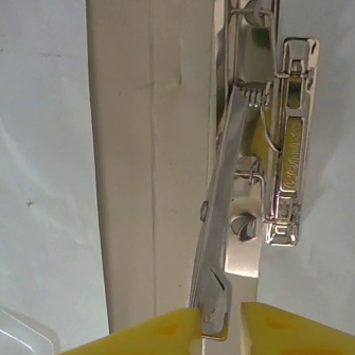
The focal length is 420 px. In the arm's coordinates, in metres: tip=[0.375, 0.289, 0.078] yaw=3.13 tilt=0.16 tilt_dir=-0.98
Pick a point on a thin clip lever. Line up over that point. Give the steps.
Thin clip lever: pixel (220, 210)
Where the gripper would land: (222, 310)
Error right in the image ≈ -0.001 m
Error up in the image ≈ 0.018 m
Image right, in the arm's axes = (cos(yaw), sin(yaw)) = (cos(3.13), sin(3.13)) = (-1.000, 0.012)
Image up, in the arm's axes = (-sin(yaw), cos(yaw)) = (-0.012, -1.000)
Move = error right * image right + error up * image up = -0.001 * (-1.000, 0.012) + 0.018 * (-0.012, -1.000) = (0.001, -0.018) m
Target = tip + move = (0.375, 0.289) + (0.001, -0.018) = (0.376, 0.271) m
Length of the move = sqrt(0.001^2 + (-0.018)^2) = 0.018 m
Lined up before the move (within 0.02 m)? 0.018 < 0.02, so yes
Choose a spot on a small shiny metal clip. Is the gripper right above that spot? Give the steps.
Small shiny metal clip: pixel (276, 157)
Where the gripper would land: (222, 310)
Error right in the image ≈ 0.015 m
Error up in the image ≈ 0.024 m
Image right, in the arm's axes = (cos(yaw), sin(yaw)) = (cos(3.13), sin(3.13)) = (-1.000, 0.012)
Image up, in the arm's axes = (-sin(yaw), cos(yaw)) = (-0.012, -1.000)
Move = error right * image right + error up * image up = 0.015 * (-1.000, 0.012) + 0.024 * (-0.012, -1.000) = (-0.015, -0.024) m
Target = tip + move = (0.375, 0.289) + (-0.015, -0.024) = (0.360, 0.265) m
Length of the move = sqrt((-0.015)^2 + (-0.024)^2) = 0.028 m
Lined up (within 0.02 m)? 0.028 >= 0.02, so no
